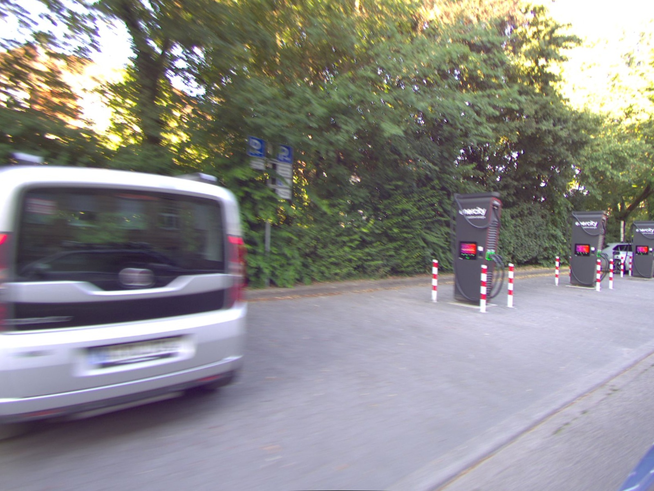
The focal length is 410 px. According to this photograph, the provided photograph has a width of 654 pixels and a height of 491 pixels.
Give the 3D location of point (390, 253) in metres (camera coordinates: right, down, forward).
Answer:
(1.97, 0.22, 12.27)

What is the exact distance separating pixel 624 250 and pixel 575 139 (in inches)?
226

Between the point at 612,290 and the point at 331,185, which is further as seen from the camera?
the point at 612,290

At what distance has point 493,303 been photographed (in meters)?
8.67

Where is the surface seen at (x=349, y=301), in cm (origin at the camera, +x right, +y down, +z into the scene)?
(48, 111, 834)

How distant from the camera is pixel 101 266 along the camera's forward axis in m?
2.77

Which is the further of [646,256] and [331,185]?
[646,256]

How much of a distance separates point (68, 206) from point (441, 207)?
37.7 ft

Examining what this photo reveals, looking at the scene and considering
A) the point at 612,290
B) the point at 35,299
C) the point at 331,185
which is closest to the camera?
the point at 35,299

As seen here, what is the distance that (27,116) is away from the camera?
7120 mm

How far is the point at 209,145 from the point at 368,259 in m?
5.28

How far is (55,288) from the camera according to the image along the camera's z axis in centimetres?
259

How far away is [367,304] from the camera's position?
26.7 feet

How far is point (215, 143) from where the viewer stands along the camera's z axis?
866cm

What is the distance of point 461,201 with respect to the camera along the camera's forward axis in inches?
346

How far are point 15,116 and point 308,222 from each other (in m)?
6.04

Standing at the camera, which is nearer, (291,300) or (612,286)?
(291,300)

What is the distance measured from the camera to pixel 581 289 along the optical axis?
455 inches

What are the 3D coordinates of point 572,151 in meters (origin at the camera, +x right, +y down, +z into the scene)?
(10.54, -3.88, 16.97)

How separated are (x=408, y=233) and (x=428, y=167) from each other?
2.00 m

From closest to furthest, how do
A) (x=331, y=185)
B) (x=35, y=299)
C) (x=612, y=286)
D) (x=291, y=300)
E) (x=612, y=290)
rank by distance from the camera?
(x=35, y=299)
(x=291, y=300)
(x=331, y=185)
(x=612, y=290)
(x=612, y=286)

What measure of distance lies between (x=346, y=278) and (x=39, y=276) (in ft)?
28.8

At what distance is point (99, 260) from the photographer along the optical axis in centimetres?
291
